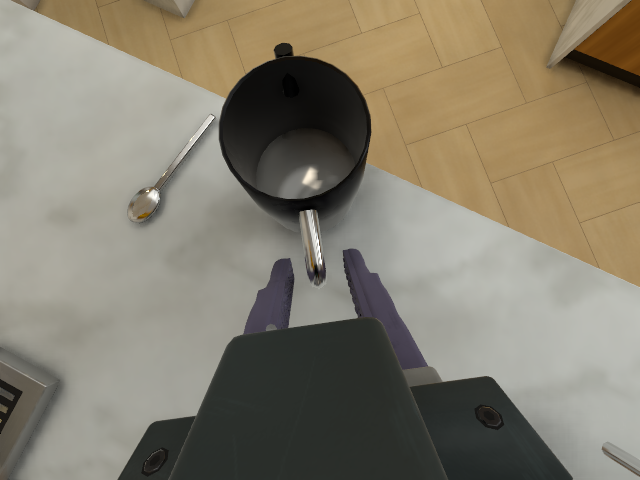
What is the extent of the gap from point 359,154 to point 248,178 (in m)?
0.079

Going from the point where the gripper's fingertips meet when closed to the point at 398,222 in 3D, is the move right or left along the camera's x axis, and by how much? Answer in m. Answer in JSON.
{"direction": "right", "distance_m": 0.072}

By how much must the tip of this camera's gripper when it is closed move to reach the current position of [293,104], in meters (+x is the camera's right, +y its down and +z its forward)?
(-0.017, -0.108, -0.003)

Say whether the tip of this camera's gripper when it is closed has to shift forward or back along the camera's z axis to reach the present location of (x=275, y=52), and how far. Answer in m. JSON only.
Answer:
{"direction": "back", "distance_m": 0.042}

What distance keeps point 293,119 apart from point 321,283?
0.126 metres

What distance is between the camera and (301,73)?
13.4cm

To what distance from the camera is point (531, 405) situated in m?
0.207

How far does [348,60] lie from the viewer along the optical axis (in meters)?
1.187

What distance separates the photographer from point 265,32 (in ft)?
3.967

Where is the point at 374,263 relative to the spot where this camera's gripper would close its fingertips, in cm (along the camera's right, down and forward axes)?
(5.0, 0.4, 5.1)

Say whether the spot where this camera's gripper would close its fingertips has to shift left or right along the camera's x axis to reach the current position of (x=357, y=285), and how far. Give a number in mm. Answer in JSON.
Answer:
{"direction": "right", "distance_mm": 20}

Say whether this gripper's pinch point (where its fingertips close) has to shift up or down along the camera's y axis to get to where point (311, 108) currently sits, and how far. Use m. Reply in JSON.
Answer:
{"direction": "up", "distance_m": 0.108}

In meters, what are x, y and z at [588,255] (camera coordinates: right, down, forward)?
(1.192, 0.069, 1.088)

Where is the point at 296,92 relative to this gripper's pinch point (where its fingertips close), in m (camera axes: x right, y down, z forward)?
(-0.013, -0.105, -0.022)

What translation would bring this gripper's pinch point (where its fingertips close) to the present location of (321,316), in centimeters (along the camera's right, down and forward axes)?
(0.3, 5.1, 4.9)

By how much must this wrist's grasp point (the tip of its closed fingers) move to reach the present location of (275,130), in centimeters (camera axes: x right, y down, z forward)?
(-3.2, -10.0, 1.8)

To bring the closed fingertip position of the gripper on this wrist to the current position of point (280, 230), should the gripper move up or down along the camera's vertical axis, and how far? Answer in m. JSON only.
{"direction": "up", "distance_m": 0.026}

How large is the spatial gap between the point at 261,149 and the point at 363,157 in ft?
0.335

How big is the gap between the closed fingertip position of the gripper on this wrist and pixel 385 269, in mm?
79

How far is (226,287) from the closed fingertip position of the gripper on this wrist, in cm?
10.2
